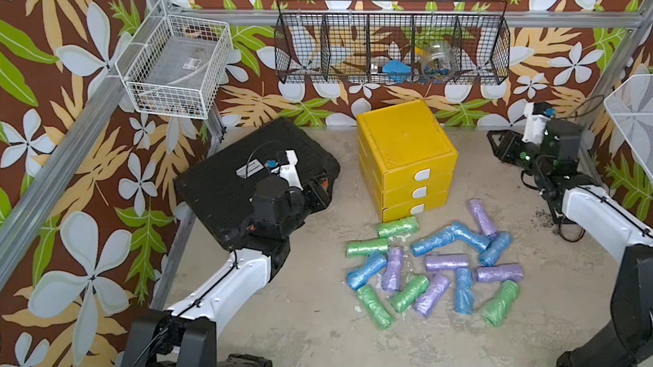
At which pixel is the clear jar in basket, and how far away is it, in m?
(438, 62), 0.996 m
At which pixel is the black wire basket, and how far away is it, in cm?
(347, 42), 99.4 cm
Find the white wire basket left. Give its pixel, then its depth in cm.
(176, 65), 87.4 cm
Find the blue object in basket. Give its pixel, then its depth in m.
(397, 70), 0.962 m
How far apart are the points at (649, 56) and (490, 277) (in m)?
0.692
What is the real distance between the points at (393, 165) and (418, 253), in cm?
24.4
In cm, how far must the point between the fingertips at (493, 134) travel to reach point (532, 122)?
11.0
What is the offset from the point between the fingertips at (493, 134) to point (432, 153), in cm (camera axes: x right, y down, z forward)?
-14.9, 4.5, -2.5
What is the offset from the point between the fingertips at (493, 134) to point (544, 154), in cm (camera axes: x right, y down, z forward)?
4.7, 5.3, -17.4
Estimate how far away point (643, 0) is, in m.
0.933
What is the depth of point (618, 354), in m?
0.544
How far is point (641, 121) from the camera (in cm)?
99.4
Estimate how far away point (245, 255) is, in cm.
60.4
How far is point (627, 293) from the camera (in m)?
0.488
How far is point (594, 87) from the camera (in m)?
1.144
